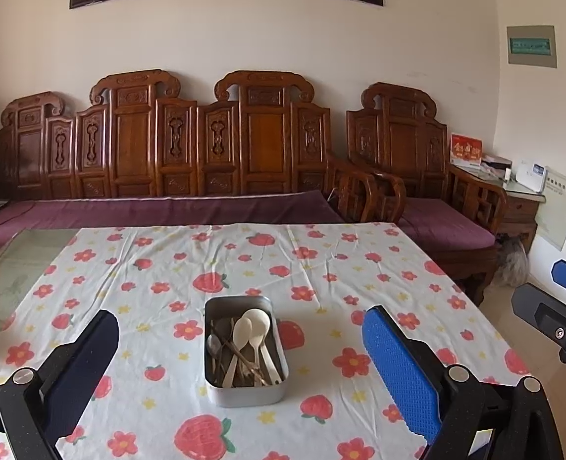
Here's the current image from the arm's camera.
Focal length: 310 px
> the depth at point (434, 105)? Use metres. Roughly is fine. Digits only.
1.60
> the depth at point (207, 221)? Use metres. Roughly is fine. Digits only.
1.22
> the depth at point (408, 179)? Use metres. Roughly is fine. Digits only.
1.67
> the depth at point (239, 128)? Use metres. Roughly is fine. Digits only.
1.48
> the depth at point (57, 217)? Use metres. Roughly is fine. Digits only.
1.15
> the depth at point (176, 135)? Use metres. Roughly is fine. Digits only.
1.44
